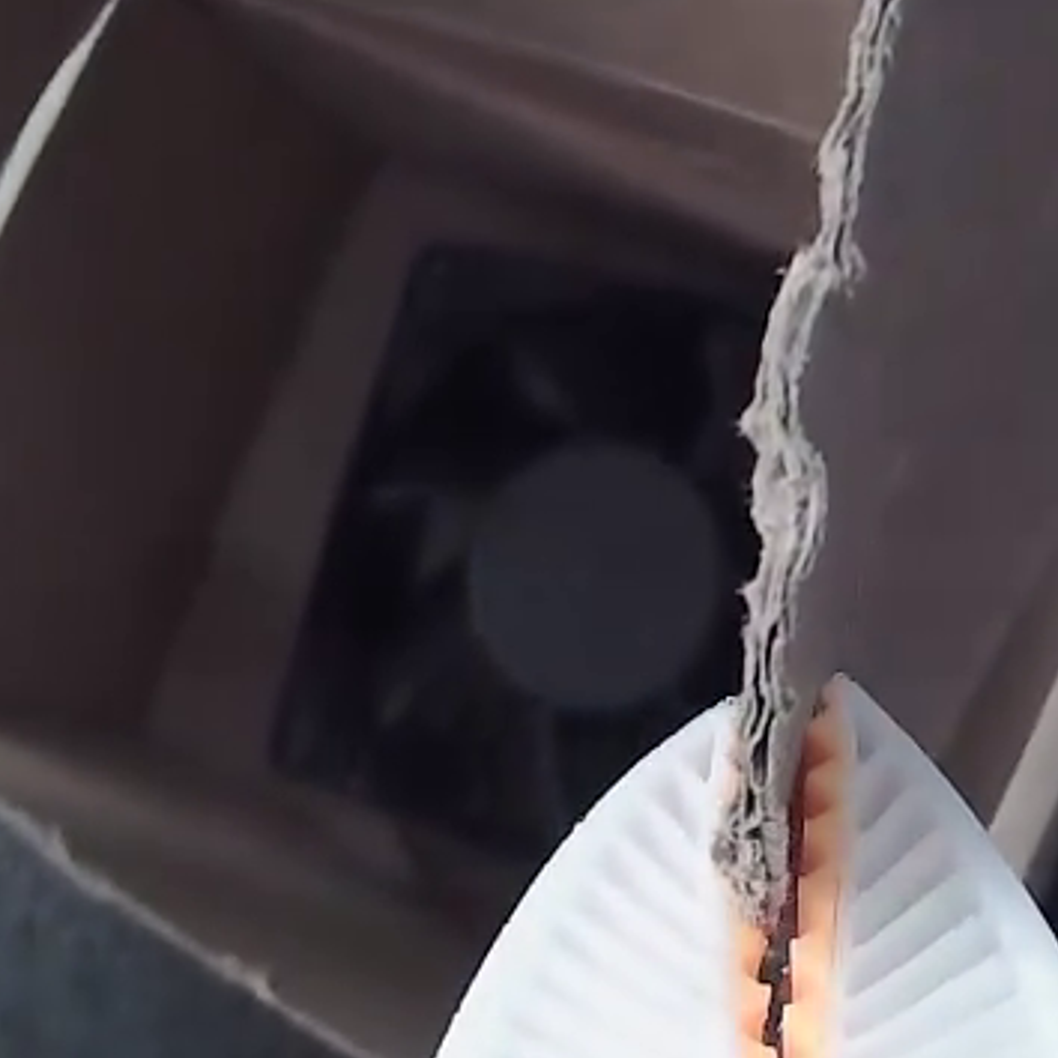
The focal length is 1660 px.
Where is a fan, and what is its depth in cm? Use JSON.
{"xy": [563, 572], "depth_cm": 27.5}
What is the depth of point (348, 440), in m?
0.294
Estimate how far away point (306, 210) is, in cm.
28.7
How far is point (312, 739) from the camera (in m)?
0.284
